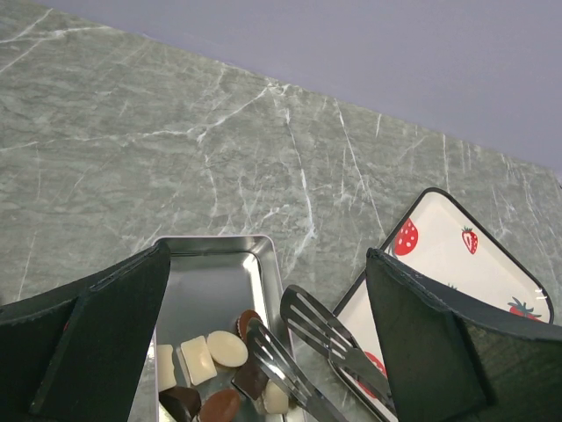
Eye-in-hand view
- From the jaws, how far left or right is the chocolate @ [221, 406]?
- Left 1.6 in
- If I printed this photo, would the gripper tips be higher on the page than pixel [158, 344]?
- Yes
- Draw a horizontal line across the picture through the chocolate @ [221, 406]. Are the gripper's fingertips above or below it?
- Above
